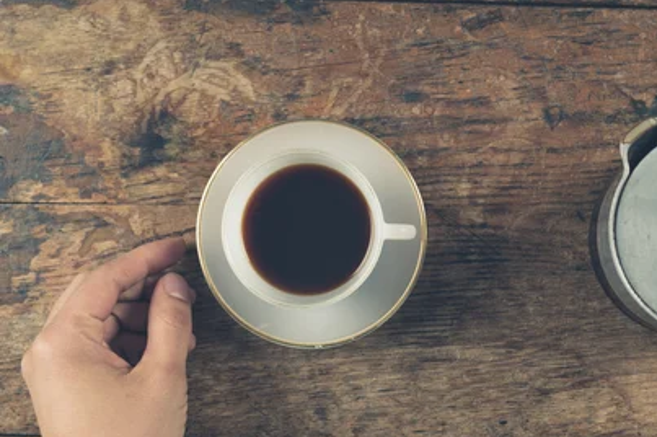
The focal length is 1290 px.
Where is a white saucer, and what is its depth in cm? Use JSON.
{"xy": [372, 287], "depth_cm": 77.9}
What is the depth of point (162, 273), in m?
0.827
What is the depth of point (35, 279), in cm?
83.7
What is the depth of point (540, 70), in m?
0.840
